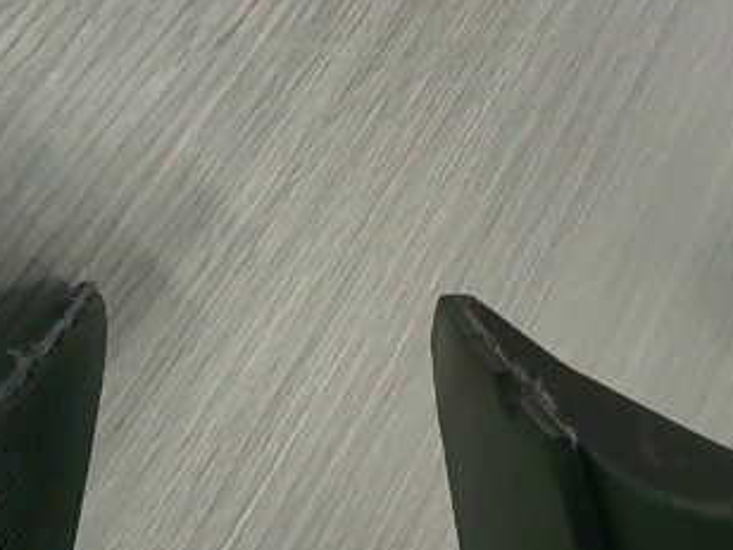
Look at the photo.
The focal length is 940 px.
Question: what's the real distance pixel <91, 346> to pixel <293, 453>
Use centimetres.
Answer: 7.2 centimeters

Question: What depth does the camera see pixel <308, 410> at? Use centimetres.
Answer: 20.0 centimeters

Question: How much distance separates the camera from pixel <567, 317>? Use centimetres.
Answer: 28.5 centimeters

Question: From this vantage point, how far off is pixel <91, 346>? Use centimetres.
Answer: 13.8 centimeters

